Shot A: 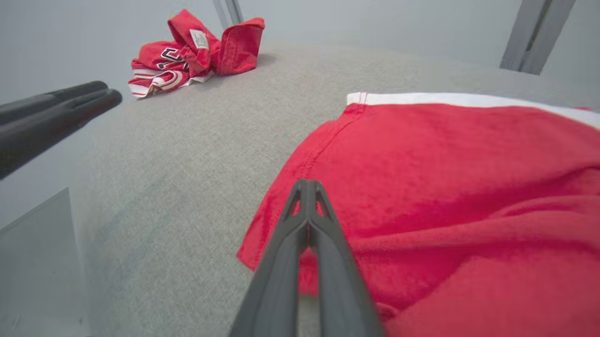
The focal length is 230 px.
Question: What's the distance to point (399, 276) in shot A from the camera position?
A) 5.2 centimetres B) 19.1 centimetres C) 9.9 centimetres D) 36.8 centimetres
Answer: C

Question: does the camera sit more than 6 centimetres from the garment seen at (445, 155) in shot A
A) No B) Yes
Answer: B

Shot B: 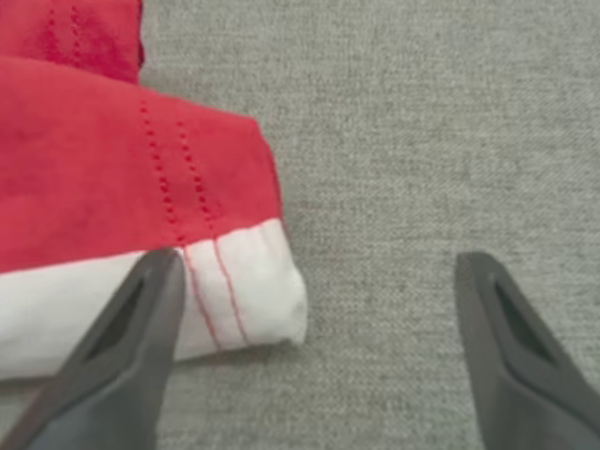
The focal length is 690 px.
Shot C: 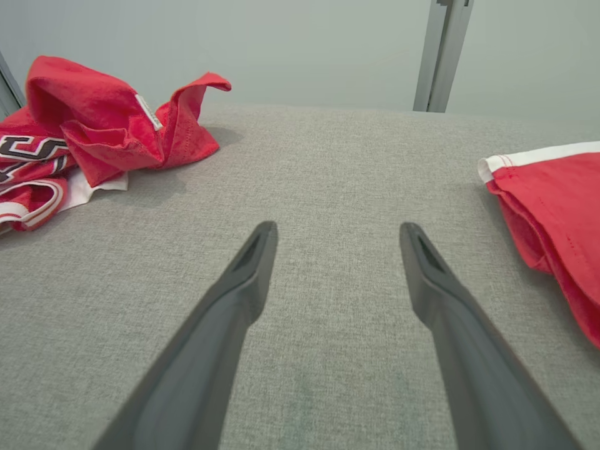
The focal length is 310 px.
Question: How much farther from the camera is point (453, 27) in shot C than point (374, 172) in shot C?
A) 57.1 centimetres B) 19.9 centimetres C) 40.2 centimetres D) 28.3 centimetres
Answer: D

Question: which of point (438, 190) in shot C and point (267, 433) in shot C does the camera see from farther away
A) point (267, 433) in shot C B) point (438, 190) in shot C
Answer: B

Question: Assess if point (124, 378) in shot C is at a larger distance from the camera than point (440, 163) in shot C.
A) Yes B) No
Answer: B

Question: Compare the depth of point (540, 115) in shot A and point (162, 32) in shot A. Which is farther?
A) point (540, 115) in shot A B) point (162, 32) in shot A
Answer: B

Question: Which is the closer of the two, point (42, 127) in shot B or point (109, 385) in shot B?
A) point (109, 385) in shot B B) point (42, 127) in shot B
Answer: A

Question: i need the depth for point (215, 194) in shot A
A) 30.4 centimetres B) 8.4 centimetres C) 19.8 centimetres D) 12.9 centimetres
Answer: C

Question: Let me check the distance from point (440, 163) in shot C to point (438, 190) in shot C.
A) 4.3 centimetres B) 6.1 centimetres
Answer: A

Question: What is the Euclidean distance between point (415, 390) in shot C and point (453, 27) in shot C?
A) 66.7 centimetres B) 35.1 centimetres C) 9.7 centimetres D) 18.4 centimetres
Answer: A

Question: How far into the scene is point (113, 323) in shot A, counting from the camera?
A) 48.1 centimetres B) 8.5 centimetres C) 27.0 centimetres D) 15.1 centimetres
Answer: D

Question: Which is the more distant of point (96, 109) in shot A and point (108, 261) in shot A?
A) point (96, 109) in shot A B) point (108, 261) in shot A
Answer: B

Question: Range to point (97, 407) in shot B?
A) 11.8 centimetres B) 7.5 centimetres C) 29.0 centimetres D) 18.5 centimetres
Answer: B

